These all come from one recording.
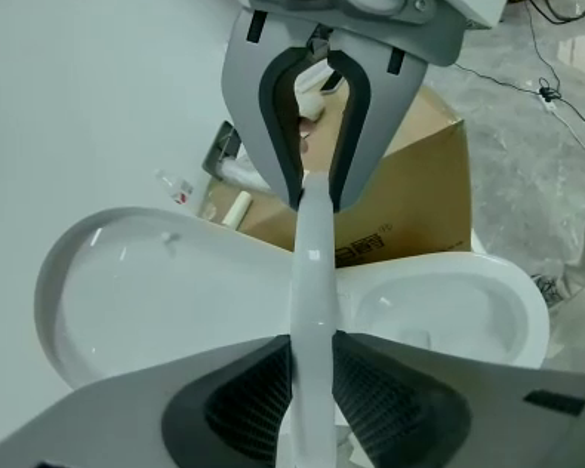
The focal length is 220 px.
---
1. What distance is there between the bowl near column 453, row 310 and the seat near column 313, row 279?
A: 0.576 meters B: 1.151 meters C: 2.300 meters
A
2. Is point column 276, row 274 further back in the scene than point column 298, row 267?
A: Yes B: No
A
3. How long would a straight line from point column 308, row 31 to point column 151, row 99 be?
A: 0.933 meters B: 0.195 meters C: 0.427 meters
A
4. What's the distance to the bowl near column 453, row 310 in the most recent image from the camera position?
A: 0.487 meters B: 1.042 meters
A
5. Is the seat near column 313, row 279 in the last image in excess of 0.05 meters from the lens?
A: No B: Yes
B
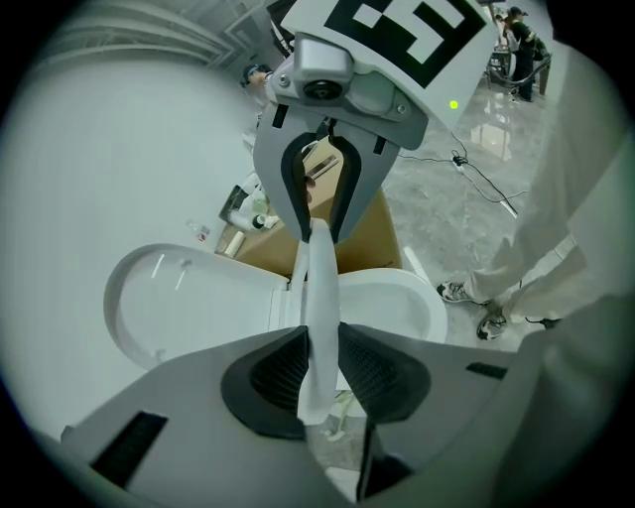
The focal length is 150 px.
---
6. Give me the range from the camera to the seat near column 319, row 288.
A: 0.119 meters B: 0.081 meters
A
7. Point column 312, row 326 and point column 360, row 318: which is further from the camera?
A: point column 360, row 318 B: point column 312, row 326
A
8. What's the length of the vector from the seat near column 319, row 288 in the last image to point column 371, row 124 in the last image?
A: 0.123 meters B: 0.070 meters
A
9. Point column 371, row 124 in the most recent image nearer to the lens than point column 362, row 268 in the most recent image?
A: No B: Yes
B
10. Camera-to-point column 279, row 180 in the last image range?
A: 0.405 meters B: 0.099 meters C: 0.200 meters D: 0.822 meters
B
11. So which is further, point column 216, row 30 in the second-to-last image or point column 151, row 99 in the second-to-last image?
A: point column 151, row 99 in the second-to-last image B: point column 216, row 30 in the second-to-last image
B
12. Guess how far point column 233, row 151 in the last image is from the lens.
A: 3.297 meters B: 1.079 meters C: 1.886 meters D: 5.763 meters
B
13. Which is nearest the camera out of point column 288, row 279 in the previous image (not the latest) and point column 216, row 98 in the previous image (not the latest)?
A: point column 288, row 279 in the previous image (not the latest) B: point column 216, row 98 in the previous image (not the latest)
A
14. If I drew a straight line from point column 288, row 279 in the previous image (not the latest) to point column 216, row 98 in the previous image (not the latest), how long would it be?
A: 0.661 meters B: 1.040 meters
B
